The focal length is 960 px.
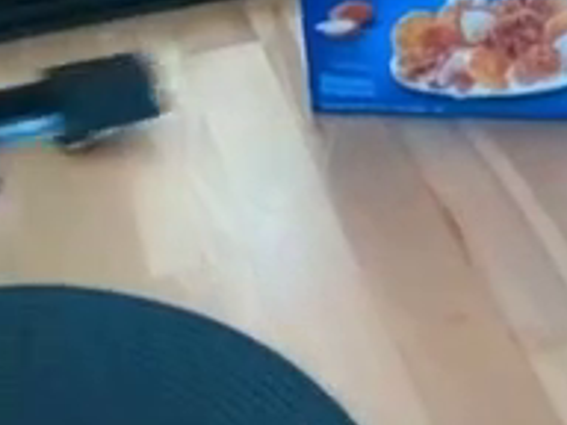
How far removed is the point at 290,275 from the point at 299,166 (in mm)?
82

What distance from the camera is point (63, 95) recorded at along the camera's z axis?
0.30 metres

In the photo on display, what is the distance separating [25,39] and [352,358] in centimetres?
34.6

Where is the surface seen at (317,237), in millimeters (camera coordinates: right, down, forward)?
(17, 12, 457)

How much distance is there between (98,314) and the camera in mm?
428

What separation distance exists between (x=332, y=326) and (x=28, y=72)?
0.29 metres

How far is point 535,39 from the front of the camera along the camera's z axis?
0.47 meters

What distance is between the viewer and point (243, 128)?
536 mm

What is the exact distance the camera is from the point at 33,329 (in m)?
0.43

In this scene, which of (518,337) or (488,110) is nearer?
(518,337)

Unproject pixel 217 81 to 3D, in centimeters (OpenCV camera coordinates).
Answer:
(-3.6, -7.4, 57.7)

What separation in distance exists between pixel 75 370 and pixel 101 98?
14.4 centimetres

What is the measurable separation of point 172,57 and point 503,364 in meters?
0.31

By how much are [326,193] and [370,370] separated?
119mm

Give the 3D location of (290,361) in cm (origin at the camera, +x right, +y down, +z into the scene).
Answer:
(0.4, 6.2, 39.6)

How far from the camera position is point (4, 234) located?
48.7 centimetres

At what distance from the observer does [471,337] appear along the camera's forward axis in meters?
0.40

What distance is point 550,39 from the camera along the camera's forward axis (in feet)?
1.54

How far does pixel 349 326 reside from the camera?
41.1 centimetres
